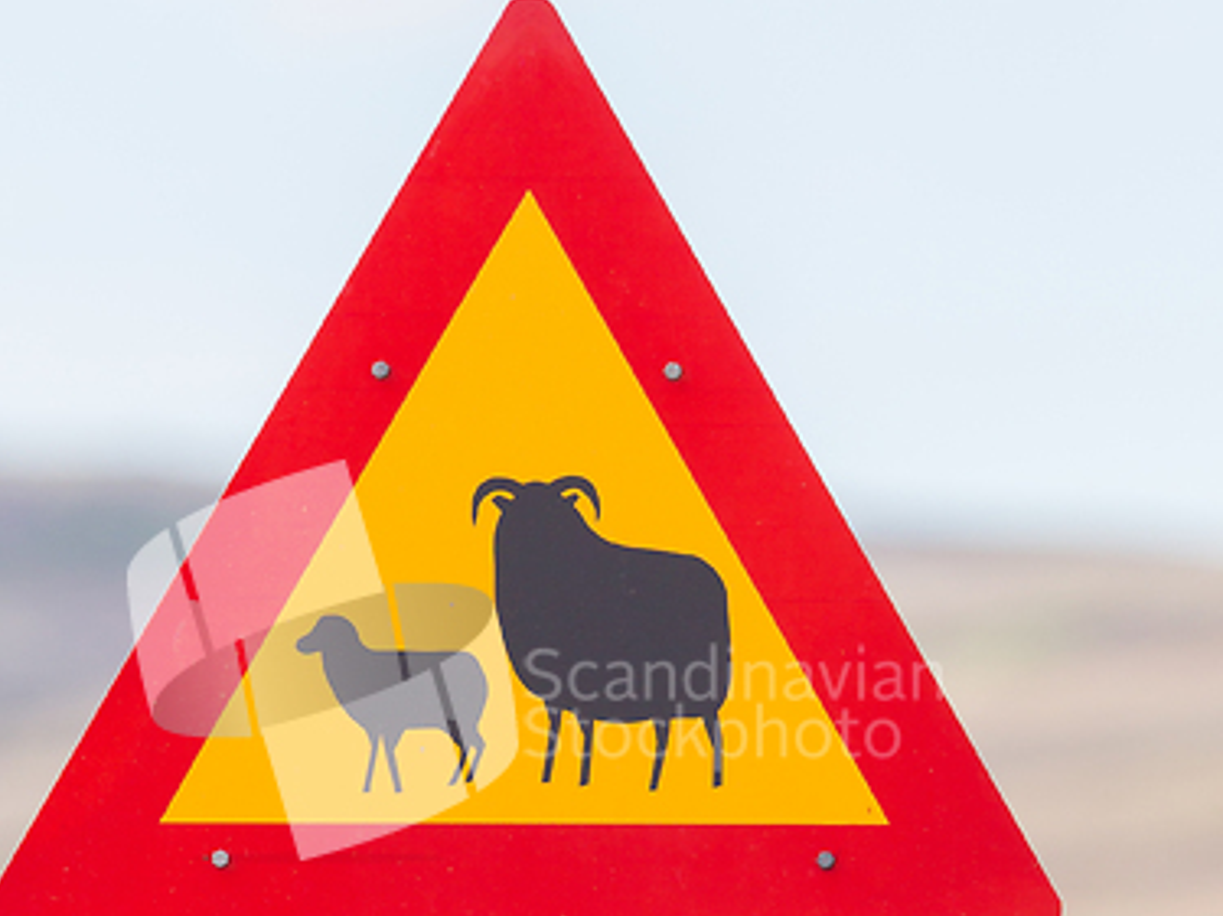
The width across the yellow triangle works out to 0.40 metres.
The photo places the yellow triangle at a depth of 1.34 metres.
